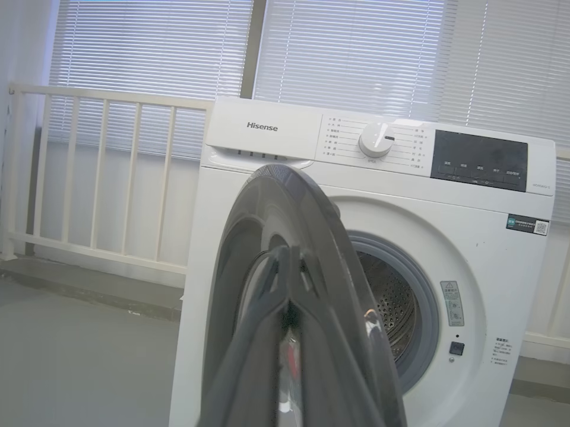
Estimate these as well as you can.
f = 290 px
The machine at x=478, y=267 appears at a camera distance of 428 millimeters.
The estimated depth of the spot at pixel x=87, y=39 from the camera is 1328 millimeters.
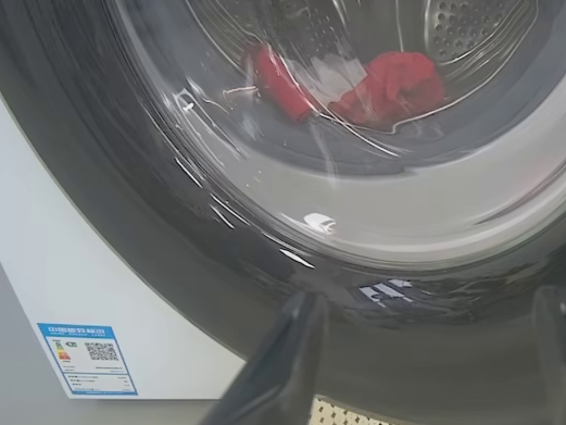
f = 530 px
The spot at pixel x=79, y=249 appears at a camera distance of 466 millimeters.
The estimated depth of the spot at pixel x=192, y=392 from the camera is 558 millimeters.
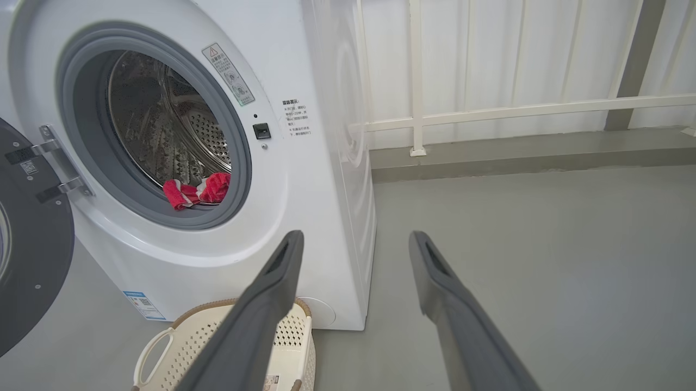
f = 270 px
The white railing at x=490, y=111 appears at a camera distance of 1171 millimeters.
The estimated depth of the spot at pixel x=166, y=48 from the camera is 338 millimeters.
